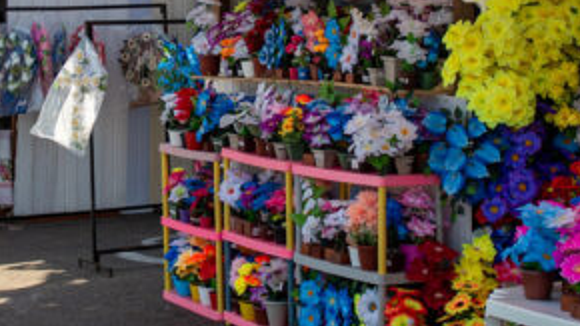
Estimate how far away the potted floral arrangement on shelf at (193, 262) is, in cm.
725.8
